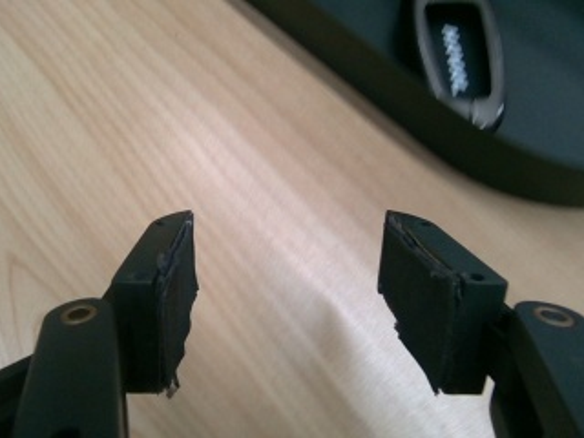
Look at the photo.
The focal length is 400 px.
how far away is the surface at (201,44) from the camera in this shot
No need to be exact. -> 20 cm
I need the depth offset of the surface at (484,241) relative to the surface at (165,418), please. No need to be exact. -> 3 cm
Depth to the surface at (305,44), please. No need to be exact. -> 20 cm
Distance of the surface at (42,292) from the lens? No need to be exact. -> 15 cm
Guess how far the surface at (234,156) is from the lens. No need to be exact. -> 18 cm
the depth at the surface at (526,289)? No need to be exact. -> 16 cm
